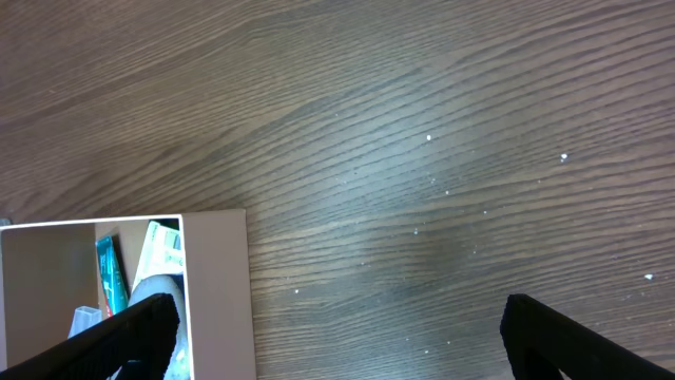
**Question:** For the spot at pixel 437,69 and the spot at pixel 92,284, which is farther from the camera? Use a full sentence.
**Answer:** Of the spot at pixel 437,69 and the spot at pixel 92,284, the more distant from the viewpoint is the spot at pixel 92,284.

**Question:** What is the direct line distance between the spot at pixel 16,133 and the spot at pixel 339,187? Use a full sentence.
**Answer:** Taking depth into account, the spot at pixel 16,133 and the spot at pixel 339,187 are 39.7cm apart.

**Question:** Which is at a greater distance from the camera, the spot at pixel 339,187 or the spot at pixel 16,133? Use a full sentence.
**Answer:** Of the spot at pixel 339,187 and the spot at pixel 16,133, the more distant from the viewpoint is the spot at pixel 16,133.

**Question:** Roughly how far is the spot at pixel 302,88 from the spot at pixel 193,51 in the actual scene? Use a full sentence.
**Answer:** A straight line from the spot at pixel 302,88 to the spot at pixel 193,51 would be 12.9cm long.

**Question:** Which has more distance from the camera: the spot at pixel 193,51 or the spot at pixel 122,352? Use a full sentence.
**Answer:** Looking at the spot at pixel 122,352 and the spot at pixel 193,51, the one further back is the spot at pixel 193,51.

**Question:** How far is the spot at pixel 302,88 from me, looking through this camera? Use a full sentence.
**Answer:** Along the camera's viewing axis, the spot at pixel 302,88 is 33.7cm out.

